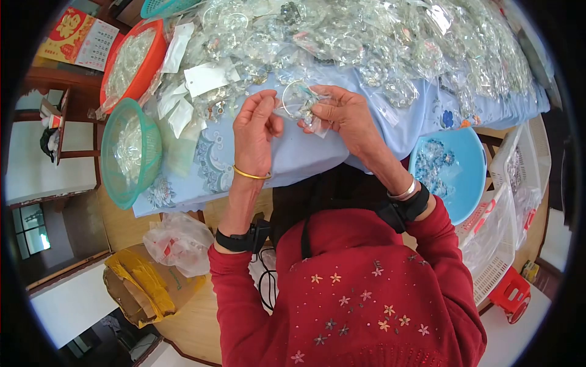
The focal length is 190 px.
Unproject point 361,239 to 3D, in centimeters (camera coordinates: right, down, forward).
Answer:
(13.6, 11.2, 33.8)

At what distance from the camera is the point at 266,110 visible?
246mm

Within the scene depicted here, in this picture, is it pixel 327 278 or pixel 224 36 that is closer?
pixel 327 278

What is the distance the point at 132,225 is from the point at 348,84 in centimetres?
209.4

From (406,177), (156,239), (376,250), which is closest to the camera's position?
(406,177)

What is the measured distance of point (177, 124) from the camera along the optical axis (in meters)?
0.320

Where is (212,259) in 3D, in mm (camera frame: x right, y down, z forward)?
(-145, 140, 298)

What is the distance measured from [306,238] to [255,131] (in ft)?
0.788

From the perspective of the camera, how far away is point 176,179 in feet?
1.180

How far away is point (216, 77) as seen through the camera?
29.0 cm

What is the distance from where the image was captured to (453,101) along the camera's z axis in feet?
0.835

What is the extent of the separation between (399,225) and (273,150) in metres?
0.257

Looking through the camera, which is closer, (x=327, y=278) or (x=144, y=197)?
(x=327, y=278)

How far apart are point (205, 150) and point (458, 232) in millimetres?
862

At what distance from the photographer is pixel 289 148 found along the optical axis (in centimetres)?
31.7

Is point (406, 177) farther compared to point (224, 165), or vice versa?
point (224, 165)

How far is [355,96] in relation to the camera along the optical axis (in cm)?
24.1

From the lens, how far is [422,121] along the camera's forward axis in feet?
0.873

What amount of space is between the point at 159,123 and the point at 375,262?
51.6cm

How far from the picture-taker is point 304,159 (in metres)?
0.315

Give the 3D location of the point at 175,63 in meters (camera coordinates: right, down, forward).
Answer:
(-0.249, -0.253, 0.279)

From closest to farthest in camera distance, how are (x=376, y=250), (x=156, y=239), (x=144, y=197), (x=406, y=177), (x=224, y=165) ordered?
1. (x=406, y=177)
2. (x=376, y=250)
3. (x=224, y=165)
4. (x=144, y=197)
5. (x=156, y=239)

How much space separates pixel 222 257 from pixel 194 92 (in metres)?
0.300
